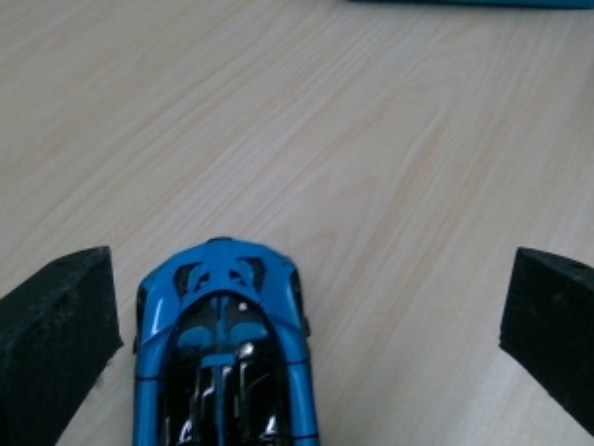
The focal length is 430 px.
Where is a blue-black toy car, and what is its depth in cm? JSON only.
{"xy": [223, 405], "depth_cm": 13.8}
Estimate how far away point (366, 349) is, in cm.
17.8
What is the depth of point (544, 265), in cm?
8.2
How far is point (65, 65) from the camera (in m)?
0.30
